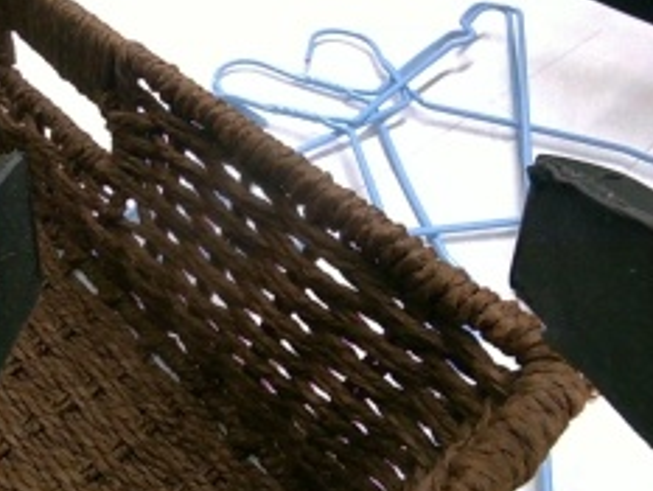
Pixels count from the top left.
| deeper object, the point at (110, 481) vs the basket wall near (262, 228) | The point at (110, 481) |
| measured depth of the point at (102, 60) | 18.2 centimeters |
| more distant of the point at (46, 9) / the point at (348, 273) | The point at (46, 9) |
